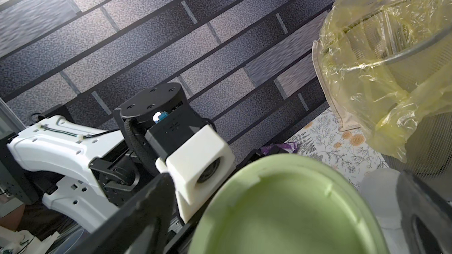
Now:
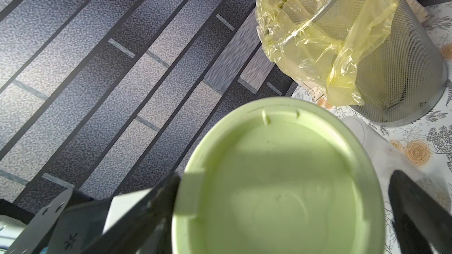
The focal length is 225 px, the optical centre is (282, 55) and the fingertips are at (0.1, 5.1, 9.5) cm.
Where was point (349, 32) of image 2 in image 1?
[418, 87]
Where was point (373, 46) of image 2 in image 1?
[438, 111]
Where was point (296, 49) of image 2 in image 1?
[356, 81]
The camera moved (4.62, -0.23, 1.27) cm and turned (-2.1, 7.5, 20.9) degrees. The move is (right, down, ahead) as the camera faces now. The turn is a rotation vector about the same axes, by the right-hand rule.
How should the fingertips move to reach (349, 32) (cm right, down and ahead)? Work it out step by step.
In image 1: (418, 87)
Lens distortion: small
Corrected for the turn = (418, 87) rotated by (2.1, -7.5, -20.9) degrees = (382, 35)
Shift in x = 382 - 349 = 33 px
Pixels from centre = 382 - 282 = 100 px
Depth = (focal length * move right - pixels from centre * move ahead) / shift = (225 * 4.62 - 100 * 1.27) / 33 = (1039.5 - 127) / 33 = 912.5 / 33 = 27.7 cm
Right of the camera = (x - centre x) * depth / focal length = (349 - 282) * 27.7 / 225 = 8.2 cm
Down from the camera = (y - centre y) * depth / focal length = (32 - 55) * 27.7 / 225 = -2.8 cm
From the fingertips = (right, down, depth) - fingertips = (8.2, -2.8, 27.7) - (0.1, 5.1, 9.5) = (8.1, -7.9, 18.2) cm
If I closed now, would that point be between the fingertips? no
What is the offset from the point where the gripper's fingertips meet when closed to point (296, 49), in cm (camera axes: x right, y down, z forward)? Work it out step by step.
In image 1: (356, 81)
Lens distortion: small
Corrected for the turn = (356, 81) rotated by (2.1, -7.5, -20.9) degrees = (328, 50)
Shift in x = 328 - 296 = 32 px
Pixels from centre = 328 - 282 = 46 px
Depth = (focal length * move right - pixels from centre * move ahead) / shift = (225 * 4.62 - 46 * 1.27) / 32 = (1039.5 - 58.42) / 32 = 981.08 / 32 = 30.7 cm
Right of the camera = (x - centre x) * depth / focal length = (296 - 282) * 30.7 / 225 = 1.9 cm
Down from the camera = (y - centre y) * depth / focal length = (49 - 55) * 30.7 / 225 = -0.8 cm
From the fingertips = (right, down, depth) - fingertips = (1.9, -0.8, 30.7) - (0.1, 5.1, 9.5) = (1.8, -5.9, 21.2) cm
If I closed now, would that point be between the fingertips? no
